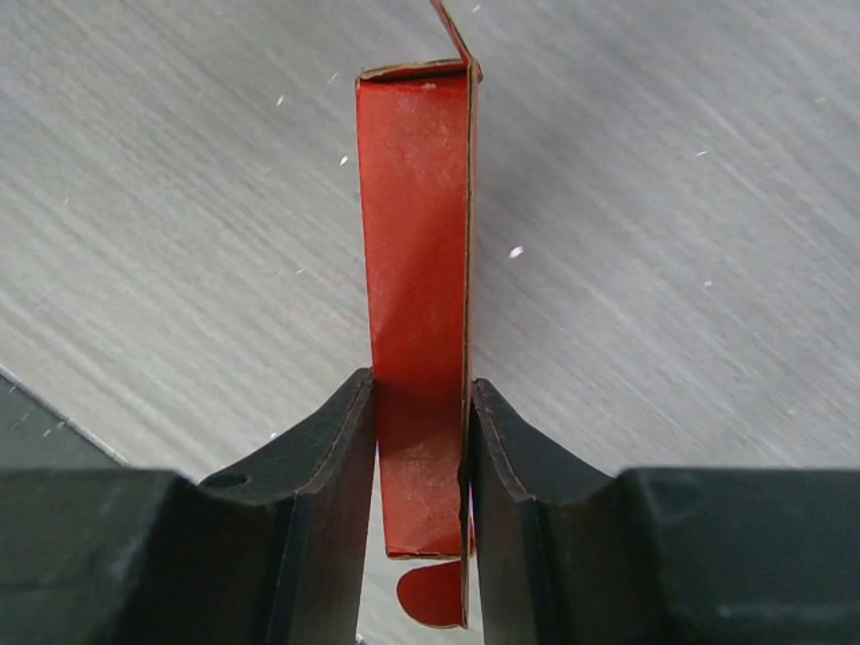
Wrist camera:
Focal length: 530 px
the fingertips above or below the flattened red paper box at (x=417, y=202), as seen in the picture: below
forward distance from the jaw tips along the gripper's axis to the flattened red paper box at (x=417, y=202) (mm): 9
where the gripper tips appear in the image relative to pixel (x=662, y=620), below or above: above
